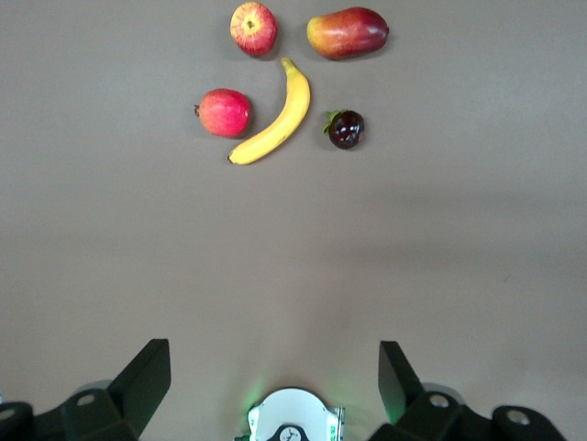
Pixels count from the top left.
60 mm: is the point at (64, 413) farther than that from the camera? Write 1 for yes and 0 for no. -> 1
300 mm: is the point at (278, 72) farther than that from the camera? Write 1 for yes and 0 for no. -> 1
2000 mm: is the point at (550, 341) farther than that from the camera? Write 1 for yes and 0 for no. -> 0
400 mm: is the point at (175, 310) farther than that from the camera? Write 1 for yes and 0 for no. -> 1
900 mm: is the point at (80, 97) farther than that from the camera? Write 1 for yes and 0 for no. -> 0
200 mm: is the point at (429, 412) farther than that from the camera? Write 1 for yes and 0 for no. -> 0
